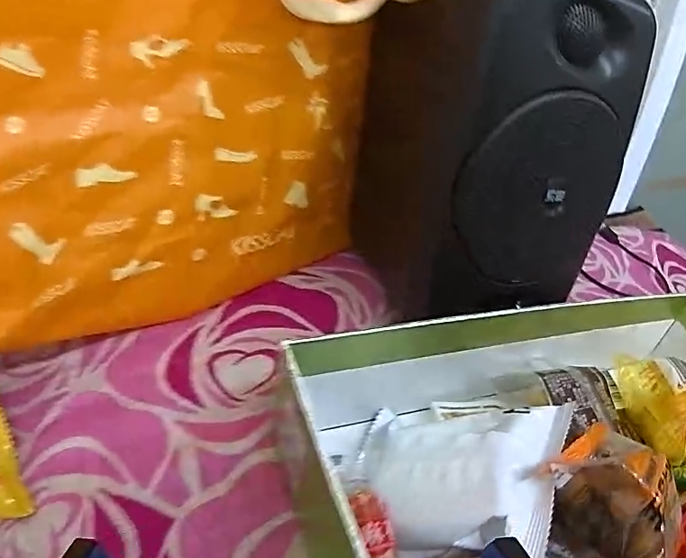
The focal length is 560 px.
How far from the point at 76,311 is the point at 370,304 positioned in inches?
6.93

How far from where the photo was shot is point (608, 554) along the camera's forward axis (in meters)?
0.171

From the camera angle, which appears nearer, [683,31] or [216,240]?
[216,240]

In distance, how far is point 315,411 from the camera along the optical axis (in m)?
0.252

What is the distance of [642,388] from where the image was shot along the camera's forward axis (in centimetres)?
26.1

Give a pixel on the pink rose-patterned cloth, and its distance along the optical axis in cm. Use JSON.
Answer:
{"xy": [150, 447], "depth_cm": 24.2}

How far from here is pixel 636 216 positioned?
53.6 cm

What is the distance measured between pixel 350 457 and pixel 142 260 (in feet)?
0.467

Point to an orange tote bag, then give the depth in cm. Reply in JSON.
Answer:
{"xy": [114, 77], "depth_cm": 22.2}

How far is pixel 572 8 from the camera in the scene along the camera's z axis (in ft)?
0.736

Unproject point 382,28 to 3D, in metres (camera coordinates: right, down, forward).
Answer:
(0.024, -0.143, 0.293)

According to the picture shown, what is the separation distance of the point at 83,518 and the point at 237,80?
21.9 cm

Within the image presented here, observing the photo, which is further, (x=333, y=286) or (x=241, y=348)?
(x=333, y=286)

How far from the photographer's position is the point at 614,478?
0.597ft

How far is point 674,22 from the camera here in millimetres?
393

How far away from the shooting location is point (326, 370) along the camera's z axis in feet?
0.768

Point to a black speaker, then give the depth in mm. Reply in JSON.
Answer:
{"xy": [519, 123], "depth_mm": 243}

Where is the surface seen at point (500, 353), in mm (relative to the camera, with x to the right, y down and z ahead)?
(81, 36, 275)

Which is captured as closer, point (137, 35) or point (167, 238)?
point (137, 35)

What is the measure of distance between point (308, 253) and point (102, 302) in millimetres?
145
